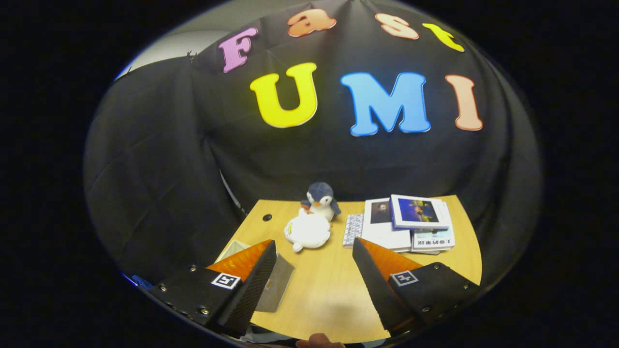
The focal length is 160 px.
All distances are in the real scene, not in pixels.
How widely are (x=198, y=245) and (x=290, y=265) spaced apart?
83.0cm

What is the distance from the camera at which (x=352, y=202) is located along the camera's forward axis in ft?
2.515

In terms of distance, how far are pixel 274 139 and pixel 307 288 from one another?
755 millimetres

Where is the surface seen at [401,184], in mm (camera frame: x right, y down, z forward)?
(431, 23, 699)

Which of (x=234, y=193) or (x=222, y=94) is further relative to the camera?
(x=234, y=193)

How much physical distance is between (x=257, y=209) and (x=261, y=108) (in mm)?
641

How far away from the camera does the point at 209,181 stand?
3.162 feet

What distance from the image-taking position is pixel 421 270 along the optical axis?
0.065 meters

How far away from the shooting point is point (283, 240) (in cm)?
64.4

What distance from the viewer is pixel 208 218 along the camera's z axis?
3.067 feet

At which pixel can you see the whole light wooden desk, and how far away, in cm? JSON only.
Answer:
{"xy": [329, 295], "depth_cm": 38.4}

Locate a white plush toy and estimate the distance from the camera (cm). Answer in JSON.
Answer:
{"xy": [307, 231], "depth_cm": 54.7}

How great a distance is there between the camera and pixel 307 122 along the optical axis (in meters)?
0.651

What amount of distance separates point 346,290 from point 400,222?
1.021 ft

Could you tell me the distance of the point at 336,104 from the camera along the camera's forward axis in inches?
22.40

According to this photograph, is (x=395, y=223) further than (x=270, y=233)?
No

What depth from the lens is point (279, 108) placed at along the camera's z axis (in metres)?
0.640

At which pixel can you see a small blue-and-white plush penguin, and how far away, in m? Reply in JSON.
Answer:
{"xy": [321, 200], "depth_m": 0.580}

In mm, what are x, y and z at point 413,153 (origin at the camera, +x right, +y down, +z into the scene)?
(436, -136, 594)

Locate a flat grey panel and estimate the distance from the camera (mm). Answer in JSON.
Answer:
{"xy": [278, 285], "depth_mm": 381}

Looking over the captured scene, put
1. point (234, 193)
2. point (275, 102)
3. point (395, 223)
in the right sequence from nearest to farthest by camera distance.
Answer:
point (395, 223) < point (275, 102) < point (234, 193)
